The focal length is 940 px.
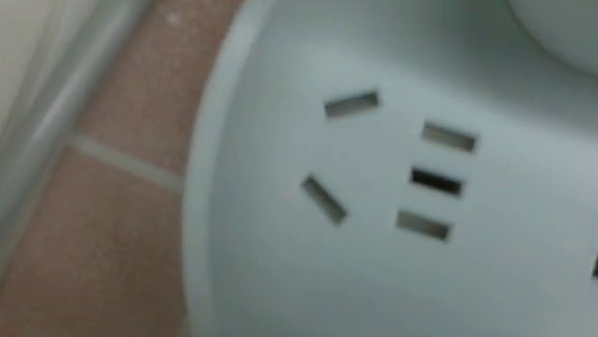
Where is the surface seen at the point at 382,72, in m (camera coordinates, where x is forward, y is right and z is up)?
(0.131, 0.012, 0.013)

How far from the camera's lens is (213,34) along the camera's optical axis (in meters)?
0.165

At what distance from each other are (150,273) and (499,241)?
6.6cm

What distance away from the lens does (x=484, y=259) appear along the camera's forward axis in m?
0.129

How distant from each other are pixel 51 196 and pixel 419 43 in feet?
0.242

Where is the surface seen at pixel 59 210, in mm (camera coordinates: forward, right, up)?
(168, -41, -7)

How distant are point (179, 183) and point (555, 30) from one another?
0.074m

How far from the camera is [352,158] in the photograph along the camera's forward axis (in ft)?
0.432

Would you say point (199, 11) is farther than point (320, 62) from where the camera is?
Yes

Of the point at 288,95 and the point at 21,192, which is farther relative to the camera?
the point at 21,192

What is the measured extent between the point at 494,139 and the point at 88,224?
75mm

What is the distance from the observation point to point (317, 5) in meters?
0.134

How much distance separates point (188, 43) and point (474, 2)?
5.6cm

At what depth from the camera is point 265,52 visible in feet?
0.444

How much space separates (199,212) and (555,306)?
5.3 cm

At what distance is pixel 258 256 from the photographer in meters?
0.135

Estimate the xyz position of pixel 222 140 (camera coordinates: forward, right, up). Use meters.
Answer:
(0.137, -0.011, 0.004)

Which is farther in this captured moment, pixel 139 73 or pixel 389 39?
pixel 139 73

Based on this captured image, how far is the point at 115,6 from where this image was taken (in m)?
0.161

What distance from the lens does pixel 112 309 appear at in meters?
0.167

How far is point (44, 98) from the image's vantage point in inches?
6.39
